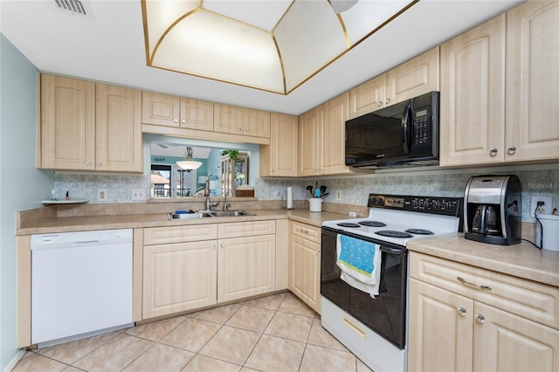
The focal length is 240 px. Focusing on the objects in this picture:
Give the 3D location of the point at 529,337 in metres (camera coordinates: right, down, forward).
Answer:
(1.01, 0.61, 0.97)

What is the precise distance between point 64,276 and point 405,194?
9.11ft

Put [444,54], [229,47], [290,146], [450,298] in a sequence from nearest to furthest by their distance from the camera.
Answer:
[450,298]
[444,54]
[229,47]
[290,146]

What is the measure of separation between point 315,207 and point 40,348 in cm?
263

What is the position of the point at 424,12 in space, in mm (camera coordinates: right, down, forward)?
(779, -935, 1291)

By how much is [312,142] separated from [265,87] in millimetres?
833

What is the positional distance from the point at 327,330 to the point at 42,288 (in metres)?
2.18

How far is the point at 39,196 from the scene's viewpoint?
78.3 inches

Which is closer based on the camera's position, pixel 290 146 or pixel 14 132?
pixel 14 132

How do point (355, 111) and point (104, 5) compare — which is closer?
point (104, 5)

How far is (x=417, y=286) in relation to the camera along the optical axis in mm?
1343

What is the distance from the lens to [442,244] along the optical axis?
1330 mm

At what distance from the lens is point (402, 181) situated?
2.12 metres

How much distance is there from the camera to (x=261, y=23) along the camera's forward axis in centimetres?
191

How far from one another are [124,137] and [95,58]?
0.68m

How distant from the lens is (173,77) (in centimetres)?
204

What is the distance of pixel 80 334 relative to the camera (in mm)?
1883

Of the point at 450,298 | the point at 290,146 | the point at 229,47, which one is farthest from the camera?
the point at 290,146

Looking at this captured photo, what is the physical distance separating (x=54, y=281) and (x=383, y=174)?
283 centimetres

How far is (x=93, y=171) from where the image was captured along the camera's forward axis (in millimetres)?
2262

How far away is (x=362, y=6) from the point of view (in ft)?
4.80

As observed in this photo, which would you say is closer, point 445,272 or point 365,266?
point 445,272

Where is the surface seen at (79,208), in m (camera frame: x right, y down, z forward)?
(-1.92, 0.21, 2.30)
